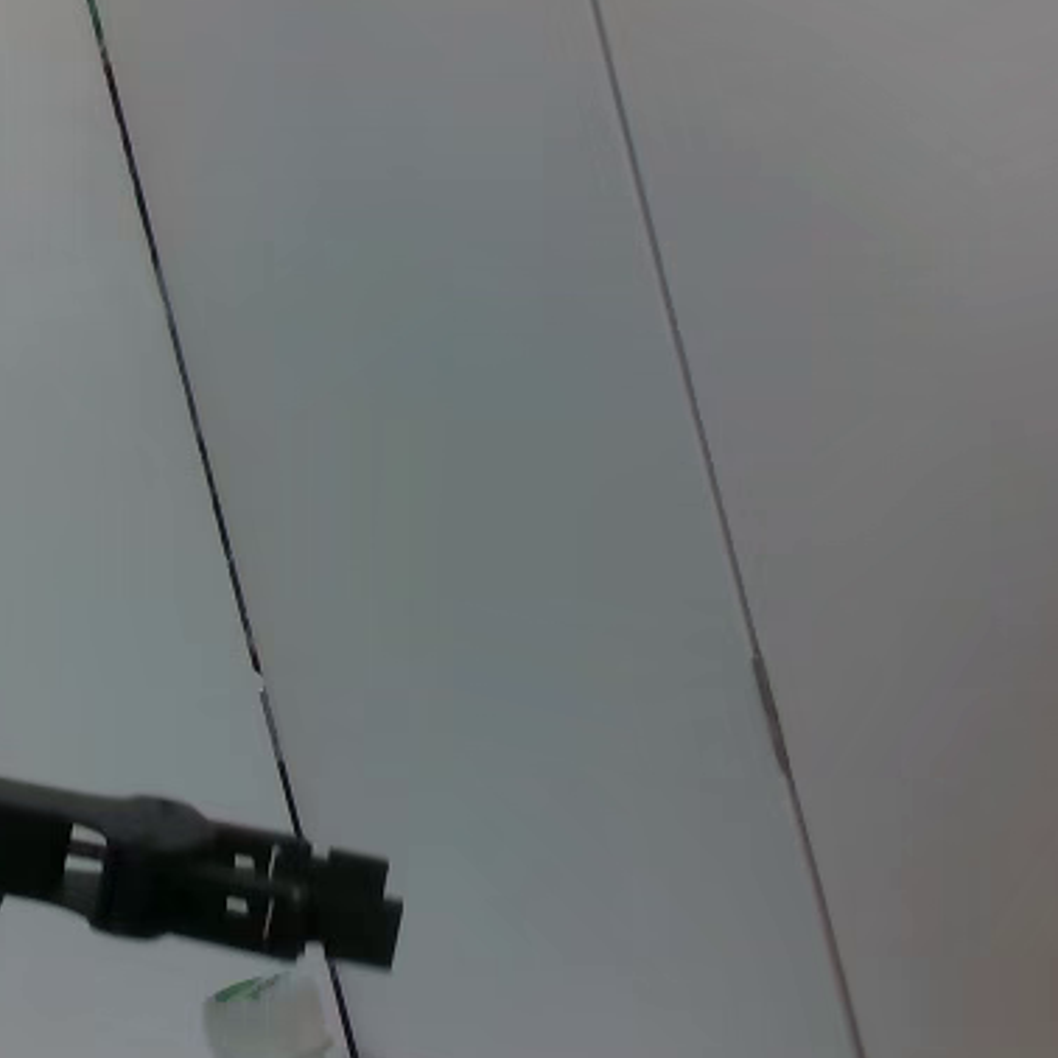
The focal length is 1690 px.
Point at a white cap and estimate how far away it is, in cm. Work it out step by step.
Pixel: (264, 1023)
Edges: (208, 1040), (320, 1007)
Span in pixels = sqrt((320 - 208)^2 + (1040 - 1007)^2) = 117 px
Physical span ≈ 3.1 cm
Depth = focal length * physical span / span in pixels = 1690 * 3.1 / 117 = 44.8 cm
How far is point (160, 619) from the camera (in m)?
1.002
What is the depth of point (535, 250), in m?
0.737
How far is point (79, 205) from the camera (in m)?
1.006
